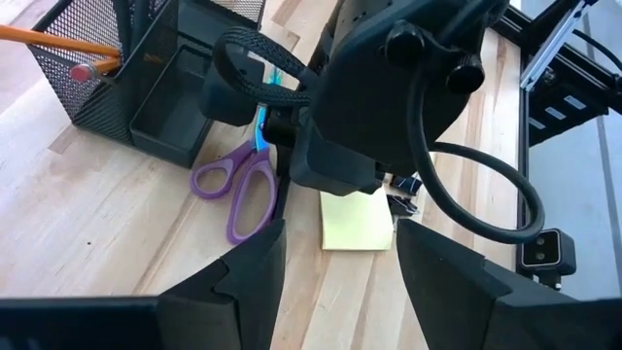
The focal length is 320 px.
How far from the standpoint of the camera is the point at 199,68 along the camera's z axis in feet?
1.075

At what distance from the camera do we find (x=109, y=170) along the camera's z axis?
0.269 meters

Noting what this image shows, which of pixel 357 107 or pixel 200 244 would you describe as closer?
pixel 357 107

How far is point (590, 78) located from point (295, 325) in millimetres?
740

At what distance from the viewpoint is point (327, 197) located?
32.9 centimetres

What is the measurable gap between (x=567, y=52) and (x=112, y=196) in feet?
2.637

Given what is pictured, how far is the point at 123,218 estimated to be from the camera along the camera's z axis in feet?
0.851

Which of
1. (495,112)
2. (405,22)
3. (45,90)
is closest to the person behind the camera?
(405,22)

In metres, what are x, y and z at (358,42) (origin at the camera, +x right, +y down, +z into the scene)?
(0.016, -0.050, 0.115)

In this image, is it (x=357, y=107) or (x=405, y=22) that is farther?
(x=357, y=107)

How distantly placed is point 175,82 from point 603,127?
3.288 metres

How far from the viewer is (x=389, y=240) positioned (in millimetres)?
335

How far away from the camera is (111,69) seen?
0.234m

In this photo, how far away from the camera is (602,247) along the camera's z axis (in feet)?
6.417

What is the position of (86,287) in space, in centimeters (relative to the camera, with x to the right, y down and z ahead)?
(-17.1, 8.1, 23.4)

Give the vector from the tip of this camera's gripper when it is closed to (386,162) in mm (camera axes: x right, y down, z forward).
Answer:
(26, -27, 48)

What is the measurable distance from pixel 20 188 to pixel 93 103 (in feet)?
0.296

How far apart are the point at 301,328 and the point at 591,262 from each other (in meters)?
2.347

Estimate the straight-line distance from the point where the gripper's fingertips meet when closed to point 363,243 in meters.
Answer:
0.221

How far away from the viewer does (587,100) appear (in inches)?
25.16

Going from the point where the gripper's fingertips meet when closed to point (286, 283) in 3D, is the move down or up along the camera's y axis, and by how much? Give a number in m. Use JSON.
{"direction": "down", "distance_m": 0.075}

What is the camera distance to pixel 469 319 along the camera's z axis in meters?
0.065

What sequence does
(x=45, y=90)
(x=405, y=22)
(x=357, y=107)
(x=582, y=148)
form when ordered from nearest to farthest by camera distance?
(x=405, y=22)
(x=357, y=107)
(x=45, y=90)
(x=582, y=148)

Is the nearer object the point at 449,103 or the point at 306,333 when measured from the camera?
the point at 449,103

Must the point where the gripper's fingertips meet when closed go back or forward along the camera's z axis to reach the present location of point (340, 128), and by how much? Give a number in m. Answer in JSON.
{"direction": "forward", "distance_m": 0.035}

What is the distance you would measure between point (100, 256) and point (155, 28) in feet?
0.599

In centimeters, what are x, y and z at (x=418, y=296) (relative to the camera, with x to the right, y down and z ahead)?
(3.0, 3.3, 8.9)
